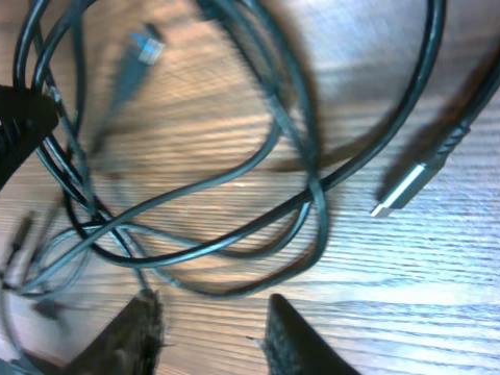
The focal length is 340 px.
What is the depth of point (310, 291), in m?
0.171
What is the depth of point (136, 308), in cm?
8.1
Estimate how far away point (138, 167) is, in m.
0.193
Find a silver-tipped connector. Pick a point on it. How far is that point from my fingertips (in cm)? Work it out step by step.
Where the fingertips would meet: at (217, 310), depth ~ 9.5 cm
Silver-tipped connector: at (421, 173), depth ~ 11.9 cm
Forward = object depth - fingertip depth = 11.9 - 9.5 = 2.4 cm
Right of the fingertips ~ 7.3 cm
Down from the fingertips ~ -3.9 cm
Straight-line distance = sqrt(forward**2 + right**2 + down**2) = sqrt(2.4**2 + 7.3**2 + (-3.9)**2) = 8.6 cm
